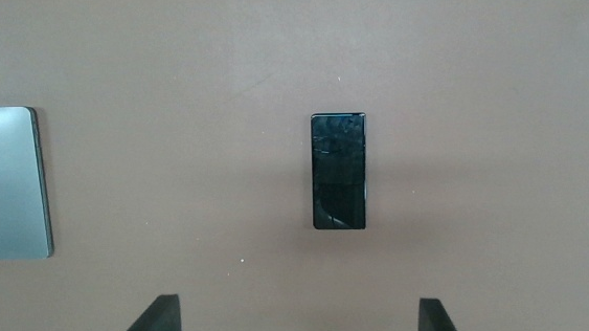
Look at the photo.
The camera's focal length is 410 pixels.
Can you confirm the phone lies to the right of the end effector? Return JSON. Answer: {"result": true}
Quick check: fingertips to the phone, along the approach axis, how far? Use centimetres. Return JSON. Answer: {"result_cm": 38.4}
